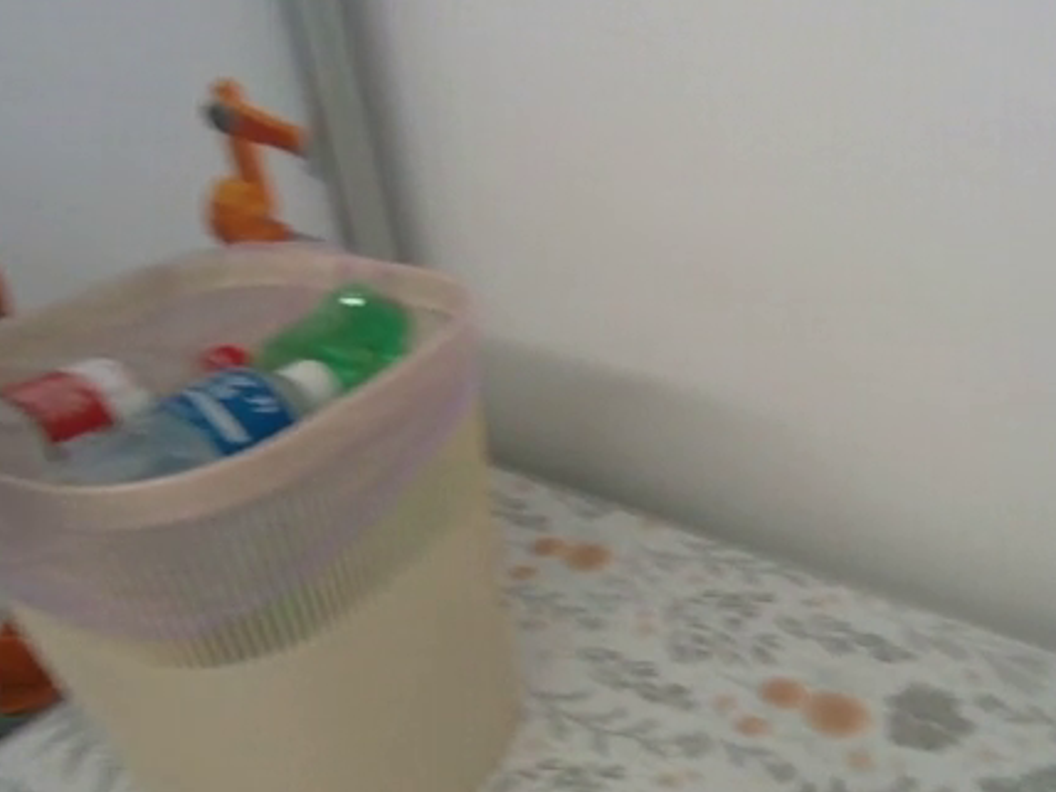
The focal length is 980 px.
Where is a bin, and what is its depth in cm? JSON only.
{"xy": [272, 620], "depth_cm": 42.0}
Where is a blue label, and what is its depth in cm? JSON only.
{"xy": [235, 405], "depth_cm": 46.5}
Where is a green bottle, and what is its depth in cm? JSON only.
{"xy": [354, 331], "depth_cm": 54.2}
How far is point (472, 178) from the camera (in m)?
0.854
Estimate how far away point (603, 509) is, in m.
0.877
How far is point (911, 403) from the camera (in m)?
0.709
